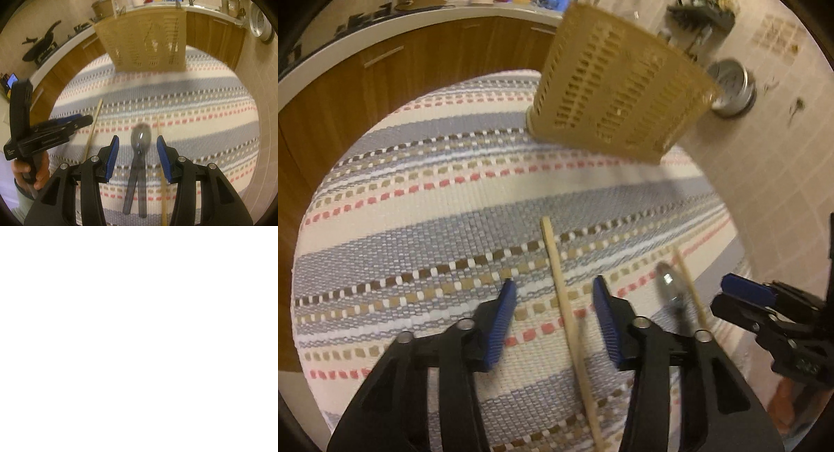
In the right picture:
How far into the scene is the striped cloth at <417, 215>, counting from the camera in inches? Roughly is fine.
=> 5 inches
please estimate depth for the wooden chopstick at <563, 299>
I need it in inches. Roughly is fine.
=> 5 inches
Compute the norm of the vector from the tan slotted utensil caddy at <620, 83> to the spot at pixel <540, 161>. I need it in inches. Roughly is fine.
=> 4 inches
Of the two, the spot at pixel <621, 174> and the spot at pixel <540, 161>, which is closest to the camera?
=> the spot at pixel <540, 161>
Let me know the depth of the tan slotted utensil caddy at <620, 83>. I need it in inches. Roughly is fine.
=> 6 inches
